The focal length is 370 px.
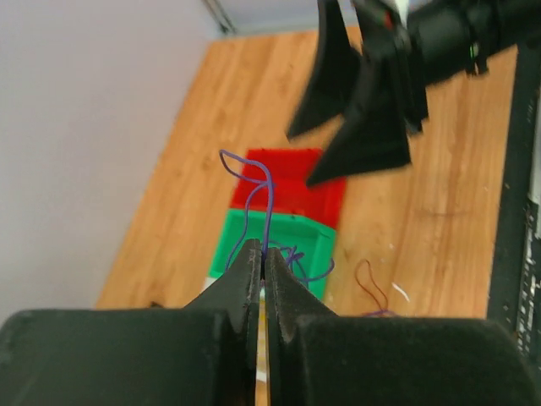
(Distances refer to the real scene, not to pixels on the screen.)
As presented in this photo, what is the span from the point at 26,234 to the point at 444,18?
69.1cm

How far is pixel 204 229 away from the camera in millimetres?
734

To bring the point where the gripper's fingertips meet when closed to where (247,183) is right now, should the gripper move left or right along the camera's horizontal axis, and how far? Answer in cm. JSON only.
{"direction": "left", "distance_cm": 4.0}

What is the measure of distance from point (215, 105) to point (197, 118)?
0.05m

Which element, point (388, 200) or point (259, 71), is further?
point (259, 71)

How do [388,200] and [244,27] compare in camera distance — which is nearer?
[388,200]

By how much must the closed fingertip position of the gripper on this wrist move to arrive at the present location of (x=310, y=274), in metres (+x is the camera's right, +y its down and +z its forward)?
(0.064, 0.089, 0.410)

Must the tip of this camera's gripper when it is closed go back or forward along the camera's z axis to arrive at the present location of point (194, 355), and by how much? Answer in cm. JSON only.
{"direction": "back", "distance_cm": 11.6}

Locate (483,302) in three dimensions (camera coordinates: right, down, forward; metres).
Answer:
(0.289, 0.135, 0.495)

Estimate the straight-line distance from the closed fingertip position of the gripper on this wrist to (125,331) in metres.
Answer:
0.12

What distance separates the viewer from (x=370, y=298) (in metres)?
0.56

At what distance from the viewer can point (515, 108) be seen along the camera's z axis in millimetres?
586

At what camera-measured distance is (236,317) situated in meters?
0.08

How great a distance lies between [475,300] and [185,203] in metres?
0.56

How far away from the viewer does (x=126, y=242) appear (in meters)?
0.80

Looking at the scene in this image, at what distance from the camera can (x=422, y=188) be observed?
594 millimetres

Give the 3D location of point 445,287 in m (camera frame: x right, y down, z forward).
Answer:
(0.249, 0.120, 0.522)

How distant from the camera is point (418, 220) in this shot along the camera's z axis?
1.886 feet

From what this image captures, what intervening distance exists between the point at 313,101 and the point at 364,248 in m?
0.34

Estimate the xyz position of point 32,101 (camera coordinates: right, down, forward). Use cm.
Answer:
(-40.7, -17.4, 61.3)

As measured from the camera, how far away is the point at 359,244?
0.60 metres

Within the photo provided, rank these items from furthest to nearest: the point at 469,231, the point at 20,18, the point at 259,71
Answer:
the point at 259,71
the point at 20,18
the point at 469,231

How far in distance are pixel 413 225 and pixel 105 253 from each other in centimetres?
61.9

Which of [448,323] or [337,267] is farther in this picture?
[337,267]

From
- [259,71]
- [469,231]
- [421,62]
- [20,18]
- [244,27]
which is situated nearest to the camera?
[421,62]

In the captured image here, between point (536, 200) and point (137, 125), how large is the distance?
2.480 ft

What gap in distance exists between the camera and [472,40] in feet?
0.79
